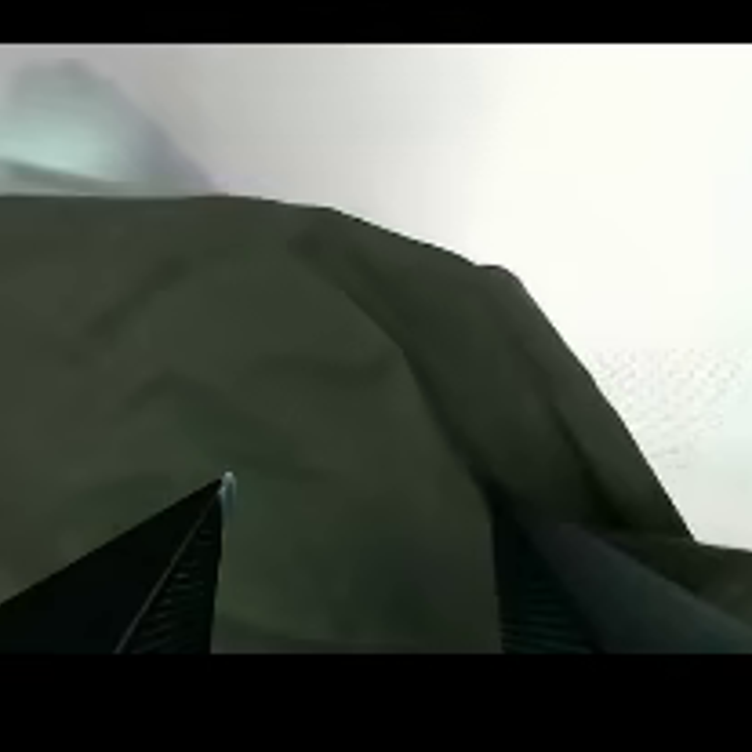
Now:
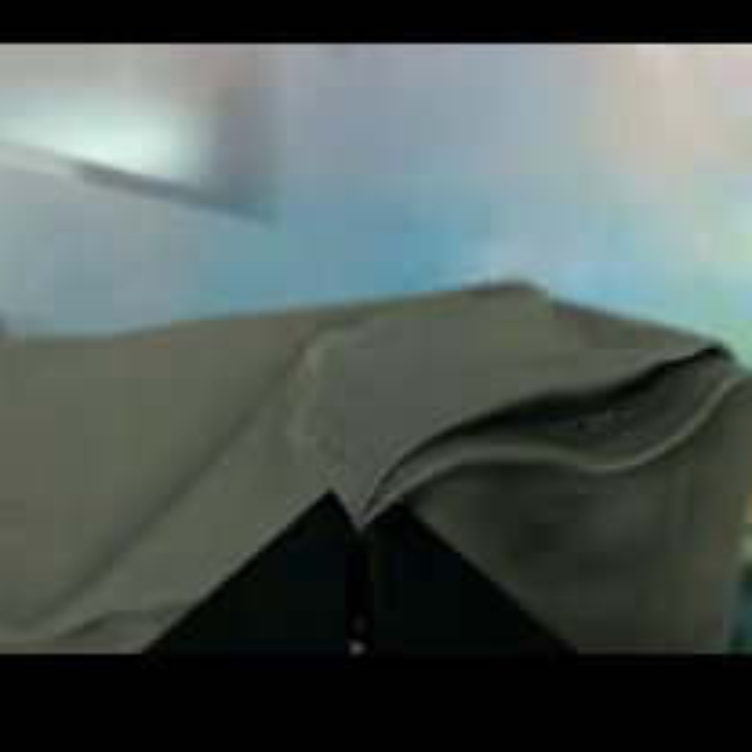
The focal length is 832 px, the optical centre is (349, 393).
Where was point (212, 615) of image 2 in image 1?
on the gripper
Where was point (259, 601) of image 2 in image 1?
on the gripper
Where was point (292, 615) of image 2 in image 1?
on the gripper
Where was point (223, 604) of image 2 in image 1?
on the gripper
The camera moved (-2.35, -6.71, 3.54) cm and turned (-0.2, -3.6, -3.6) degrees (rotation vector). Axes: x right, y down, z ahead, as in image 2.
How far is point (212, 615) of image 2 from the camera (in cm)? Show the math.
Same point in image 1: it moves with the camera, so can't triangulate
Estimated depth ≈ 12.9 cm
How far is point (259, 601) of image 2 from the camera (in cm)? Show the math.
Same point in image 1: it moves with the camera, so can't triangulate
Estimated depth ≈ 13.1 cm
